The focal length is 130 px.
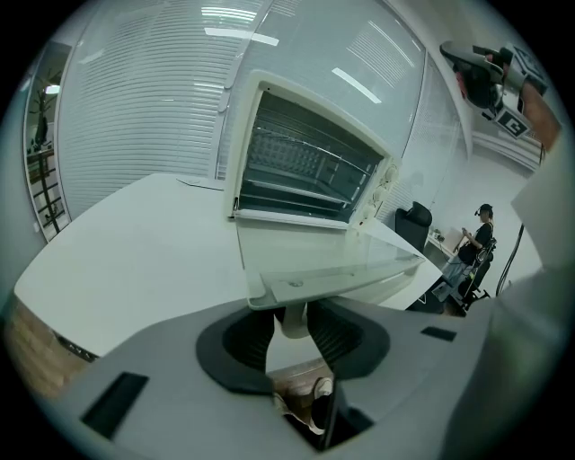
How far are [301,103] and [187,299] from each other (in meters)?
0.32

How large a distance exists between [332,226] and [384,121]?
2.545ft

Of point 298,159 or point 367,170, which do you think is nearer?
point 367,170

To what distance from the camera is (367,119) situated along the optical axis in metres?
0.54

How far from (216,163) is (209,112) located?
0.680 feet

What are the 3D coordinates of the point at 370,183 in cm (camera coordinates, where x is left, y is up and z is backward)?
(-22.1, 12.1, -32.0)

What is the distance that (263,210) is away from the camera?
0.934 feet

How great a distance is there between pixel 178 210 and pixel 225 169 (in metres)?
0.33

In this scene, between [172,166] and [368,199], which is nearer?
[368,199]

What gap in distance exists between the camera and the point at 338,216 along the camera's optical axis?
1.366 ft

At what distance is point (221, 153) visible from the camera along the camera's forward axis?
474mm

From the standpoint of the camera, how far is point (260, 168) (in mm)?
430

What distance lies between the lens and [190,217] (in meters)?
0.25

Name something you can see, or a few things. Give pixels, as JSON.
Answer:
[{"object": "door handle", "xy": [294, 324]}]

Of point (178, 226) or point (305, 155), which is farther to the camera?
point (305, 155)

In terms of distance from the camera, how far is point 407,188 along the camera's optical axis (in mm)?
872

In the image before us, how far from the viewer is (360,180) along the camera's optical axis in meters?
0.35

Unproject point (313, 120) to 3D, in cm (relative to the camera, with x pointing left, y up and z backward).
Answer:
(-4.8, 20.8, -21.8)
